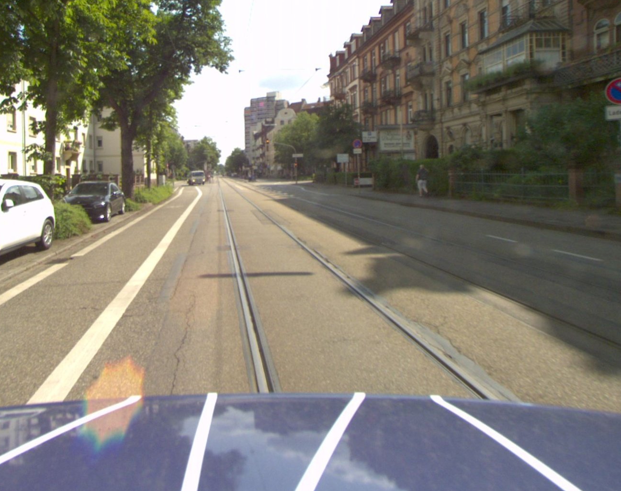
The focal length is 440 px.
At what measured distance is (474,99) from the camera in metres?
31.4

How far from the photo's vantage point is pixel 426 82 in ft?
117

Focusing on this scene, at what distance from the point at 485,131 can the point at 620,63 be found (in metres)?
7.65

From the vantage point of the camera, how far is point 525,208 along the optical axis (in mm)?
17936

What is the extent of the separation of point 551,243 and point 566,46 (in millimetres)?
17045

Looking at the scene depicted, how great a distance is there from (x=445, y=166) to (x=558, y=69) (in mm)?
6954

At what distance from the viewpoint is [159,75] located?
20.9 meters

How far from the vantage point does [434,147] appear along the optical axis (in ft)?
130

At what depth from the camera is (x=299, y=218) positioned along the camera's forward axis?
15368 millimetres

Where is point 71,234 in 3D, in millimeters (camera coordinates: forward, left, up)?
(10682, 6384, 215)

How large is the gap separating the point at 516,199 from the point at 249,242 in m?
12.6

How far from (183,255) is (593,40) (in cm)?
2262

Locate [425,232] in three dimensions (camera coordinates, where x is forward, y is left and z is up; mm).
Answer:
(12484, -2839, 427)

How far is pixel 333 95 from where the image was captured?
64.0m

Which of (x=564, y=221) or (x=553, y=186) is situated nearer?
(x=564, y=221)

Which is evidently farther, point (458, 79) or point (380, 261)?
point (458, 79)

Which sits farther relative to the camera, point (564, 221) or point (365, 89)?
point (365, 89)

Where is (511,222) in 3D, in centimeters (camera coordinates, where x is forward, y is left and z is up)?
(1473, -573, 83)

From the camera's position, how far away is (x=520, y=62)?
77.5 feet

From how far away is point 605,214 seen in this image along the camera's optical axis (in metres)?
14.5

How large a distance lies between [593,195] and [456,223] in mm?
5593

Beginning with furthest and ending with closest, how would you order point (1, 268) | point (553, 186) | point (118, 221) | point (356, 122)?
point (356, 122) → point (553, 186) → point (118, 221) → point (1, 268)

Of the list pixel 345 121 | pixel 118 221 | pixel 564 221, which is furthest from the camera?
pixel 345 121
